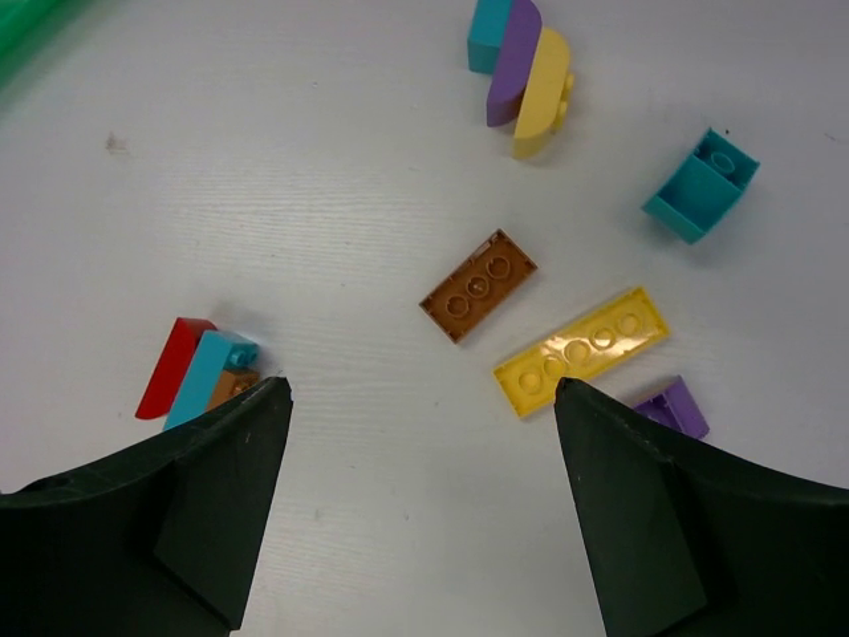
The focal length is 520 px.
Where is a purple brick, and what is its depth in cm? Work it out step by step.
Position in the image: (523, 29)
Edges: (498, 60), (530, 69)
Apparent span = √((530 − 498)² + (69 − 60)²) = 33 px
Physical span ≈ 1.8 cm
Depth = focal length × physical span ÷ apparent span = 520 × 1.8 ÷ 33 = 28.4 cm
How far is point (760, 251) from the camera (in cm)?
28.5
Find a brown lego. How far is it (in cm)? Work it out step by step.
Position in the image: (460, 301)
Edges: (438, 323), (518, 247)
Apparent span = √((518 − 438)² + (323 − 247)²) = 110 px
Physical span ≈ 6.3 cm
Depth = focal length × physical span ÷ apparent span = 520 × 6.3 ÷ 110 = 29.8 cm
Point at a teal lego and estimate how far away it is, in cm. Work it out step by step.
Position in the image: (714, 175)
Edges: (670, 227), (737, 148)
Apparent span = √((737 − 670)² + (227 − 148)²) = 104 px
Physical span ≈ 5.2 cm
Depth = focal length × physical span ÷ apparent span = 520 × 5.2 ÷ 104 = 26.0 cm
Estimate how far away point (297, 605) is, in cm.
31.0
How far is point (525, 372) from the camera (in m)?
0.291
